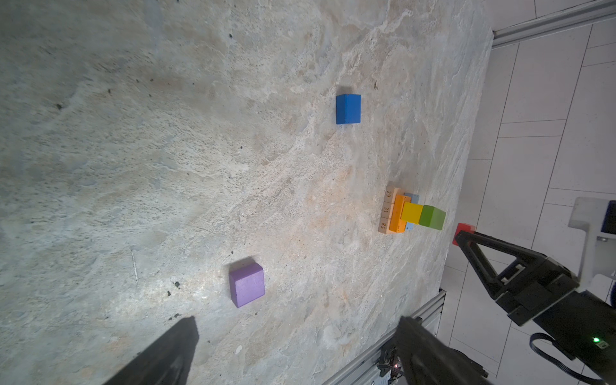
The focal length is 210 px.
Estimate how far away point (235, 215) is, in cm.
20.0
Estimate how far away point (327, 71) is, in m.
0.239
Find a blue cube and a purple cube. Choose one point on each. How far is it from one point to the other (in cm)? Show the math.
Blue cube: pixel (347, 102), depth ≈ 24.7 cm
Purple cube: pixel (247, 279), depth ≈ 20.4 cm
Difference across the image ≈ 20.5 cm
Depth difference = 24.7 − 20.4 = 4.3 cm
Total distance = √(difference across the image² + depth difference²) = √(20.5² + 4.3²) = 20.9 cm
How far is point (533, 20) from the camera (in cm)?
56.0
